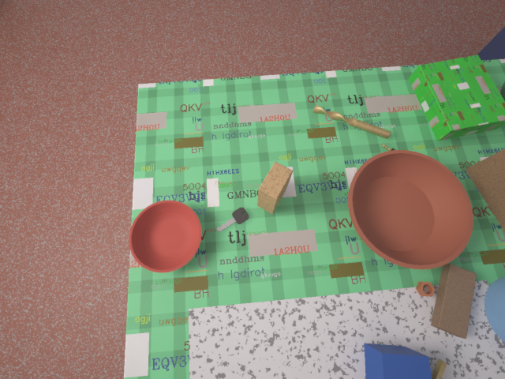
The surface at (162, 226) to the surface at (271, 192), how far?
roughly 0.152 meters

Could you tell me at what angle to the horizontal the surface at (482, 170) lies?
roughly 90 deg

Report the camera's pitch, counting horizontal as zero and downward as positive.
roughly 72 deg

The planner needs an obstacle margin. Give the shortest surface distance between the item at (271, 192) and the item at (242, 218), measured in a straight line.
roughly 0.016 meters

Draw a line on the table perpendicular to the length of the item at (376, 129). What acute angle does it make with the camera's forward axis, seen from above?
roughly 23 deg

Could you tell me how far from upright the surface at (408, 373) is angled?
roughly 90 deg

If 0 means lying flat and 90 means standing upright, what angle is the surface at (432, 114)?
roughly 90 deg

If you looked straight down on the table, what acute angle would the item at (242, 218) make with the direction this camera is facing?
roughly 57 deg

